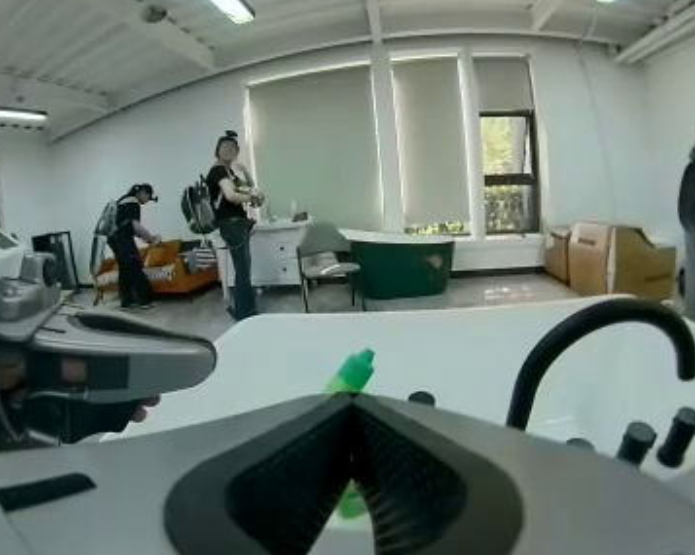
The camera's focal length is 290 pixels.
Measured in 3D, the distance from pixel 586,80 to pixel 160,180 is 5.42 m.
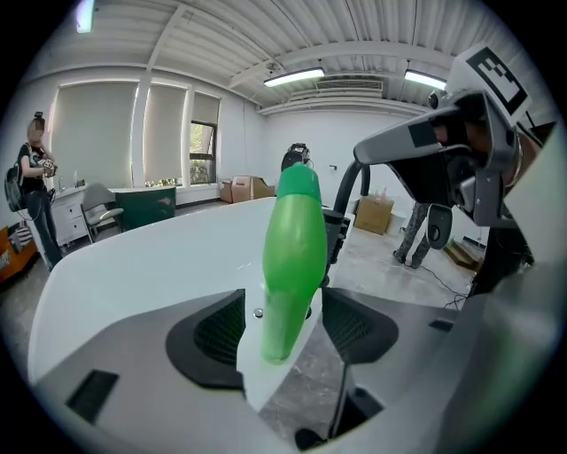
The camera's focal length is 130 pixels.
Measured in 3D, the distance from pixel 171,178 to pixel 267,155 is 2.60 m.
